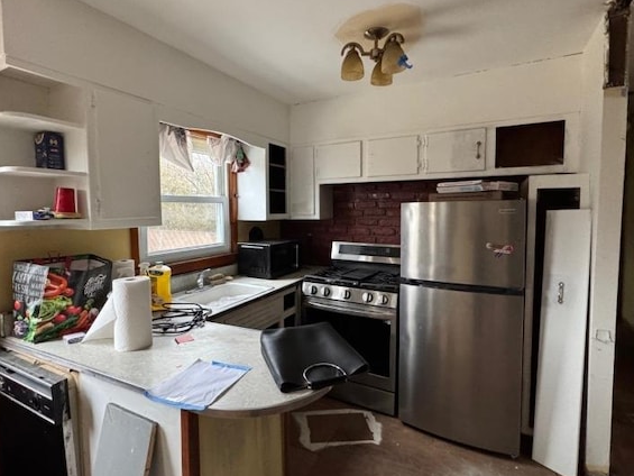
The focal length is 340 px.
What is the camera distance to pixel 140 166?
180cm

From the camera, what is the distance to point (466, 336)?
2.13 meters

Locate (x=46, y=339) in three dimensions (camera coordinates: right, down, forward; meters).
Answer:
(-1.19, 0.45, 1.46)

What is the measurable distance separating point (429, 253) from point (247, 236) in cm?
167

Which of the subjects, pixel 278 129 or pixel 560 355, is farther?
pixel 278 129

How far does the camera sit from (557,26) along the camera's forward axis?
6.11 feet

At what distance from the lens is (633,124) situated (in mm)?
3882

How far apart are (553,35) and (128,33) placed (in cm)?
232

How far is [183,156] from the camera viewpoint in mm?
2331

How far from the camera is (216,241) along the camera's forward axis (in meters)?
2.86

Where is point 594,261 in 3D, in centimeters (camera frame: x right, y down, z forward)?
(145, 12, 186)

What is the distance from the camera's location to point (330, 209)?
3.28 m

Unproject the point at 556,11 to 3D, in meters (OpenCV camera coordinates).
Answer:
(1.18, -1.12, 1.72)

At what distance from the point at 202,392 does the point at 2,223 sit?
1157mm

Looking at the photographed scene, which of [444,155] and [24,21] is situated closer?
[24,21]

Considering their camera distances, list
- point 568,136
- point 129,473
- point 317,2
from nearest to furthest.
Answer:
point 129,473 < point 317,2 < point 568,136

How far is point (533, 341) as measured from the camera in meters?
2.11

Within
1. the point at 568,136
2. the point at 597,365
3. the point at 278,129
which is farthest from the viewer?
the point at 278,129

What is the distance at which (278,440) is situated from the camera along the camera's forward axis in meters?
1.48

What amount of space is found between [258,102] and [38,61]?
157 cm

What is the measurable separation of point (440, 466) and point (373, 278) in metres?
1.21

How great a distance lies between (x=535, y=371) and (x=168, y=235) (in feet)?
8.24

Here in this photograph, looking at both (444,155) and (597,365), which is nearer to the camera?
(597,365)
